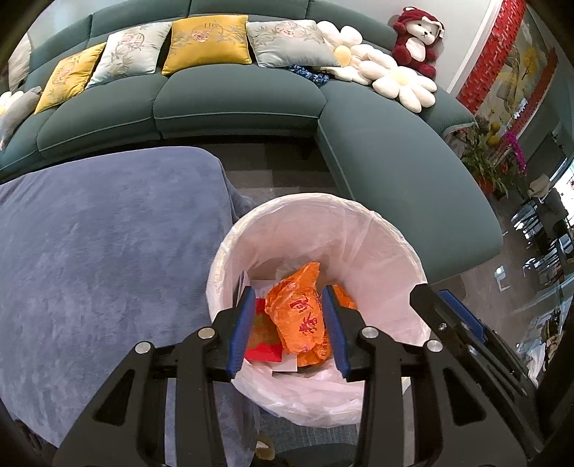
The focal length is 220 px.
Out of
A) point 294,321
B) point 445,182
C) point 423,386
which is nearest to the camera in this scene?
point 423,386

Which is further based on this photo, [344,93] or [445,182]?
[344,93]

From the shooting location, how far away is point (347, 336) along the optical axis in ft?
0.264

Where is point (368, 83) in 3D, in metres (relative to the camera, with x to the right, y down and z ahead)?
(0.472, -0.869, 1.004)

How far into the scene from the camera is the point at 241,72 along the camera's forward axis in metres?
0.744

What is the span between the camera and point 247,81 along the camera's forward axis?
723mm

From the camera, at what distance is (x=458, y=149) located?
56.15 inches

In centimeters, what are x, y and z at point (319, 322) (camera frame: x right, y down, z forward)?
(4.5, 12.8, 29.9)

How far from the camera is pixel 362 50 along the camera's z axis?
949 mm

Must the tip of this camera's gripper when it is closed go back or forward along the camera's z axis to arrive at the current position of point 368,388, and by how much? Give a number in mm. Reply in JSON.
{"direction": "back", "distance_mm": 77}

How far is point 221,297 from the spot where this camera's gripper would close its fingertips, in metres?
0.067

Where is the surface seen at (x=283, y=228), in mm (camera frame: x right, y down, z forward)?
(-5, -6, 281)

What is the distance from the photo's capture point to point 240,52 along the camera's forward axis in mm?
769

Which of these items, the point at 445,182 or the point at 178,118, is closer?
the point at 445,182

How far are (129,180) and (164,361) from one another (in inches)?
14.98

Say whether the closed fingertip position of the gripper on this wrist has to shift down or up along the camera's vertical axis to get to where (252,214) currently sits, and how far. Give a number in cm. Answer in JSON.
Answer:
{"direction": "up", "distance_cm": 5.4}

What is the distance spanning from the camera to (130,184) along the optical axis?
1.042 ft

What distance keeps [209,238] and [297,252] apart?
5.22 inches

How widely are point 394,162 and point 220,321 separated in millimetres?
681

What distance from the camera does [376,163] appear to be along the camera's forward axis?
1.930 ft

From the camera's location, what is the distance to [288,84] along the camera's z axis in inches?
30.19

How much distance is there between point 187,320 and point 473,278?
1.484 m

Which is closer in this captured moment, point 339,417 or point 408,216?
point 339,417

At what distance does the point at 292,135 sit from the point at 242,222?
2.758 feet

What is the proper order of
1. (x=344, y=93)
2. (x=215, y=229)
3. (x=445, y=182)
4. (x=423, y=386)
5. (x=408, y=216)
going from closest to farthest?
(x=423, y=386)
(x=215, y=229)
(x=408, y=216)
(x=445, y=182)
(x=344, y=93)

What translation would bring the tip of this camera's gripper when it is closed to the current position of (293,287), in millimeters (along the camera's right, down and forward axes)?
(7, 35, 149)

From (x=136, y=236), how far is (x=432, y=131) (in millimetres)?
1255
